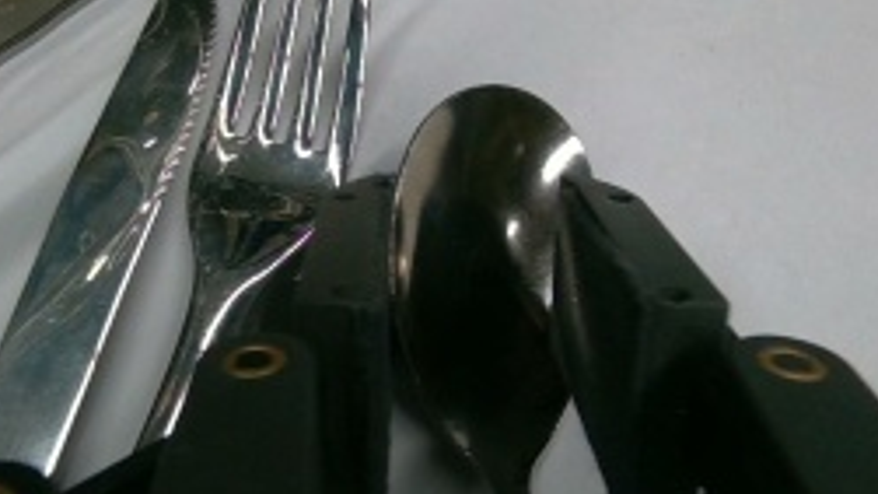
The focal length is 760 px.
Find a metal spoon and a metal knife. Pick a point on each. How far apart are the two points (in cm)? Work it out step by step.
Metal spoon: at (494, 148), depth: about 9.9 cm
Metal knife: at (19, 425), depth: about 9.9 cm
Offset in the image plane: about 7.2 cm
Depth offset = 9.9 - 9.9 = 0.0 cm
Distance = sqrt(offset in the image plane^2 + depth offset^2) = sqrt(7.2^2 + 0.0^2) = 7.2 cm
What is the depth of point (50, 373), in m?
0.103
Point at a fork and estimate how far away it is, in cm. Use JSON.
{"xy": [271, 159], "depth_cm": 12.2}
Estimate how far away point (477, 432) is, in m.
0.087
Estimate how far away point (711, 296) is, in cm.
7.1
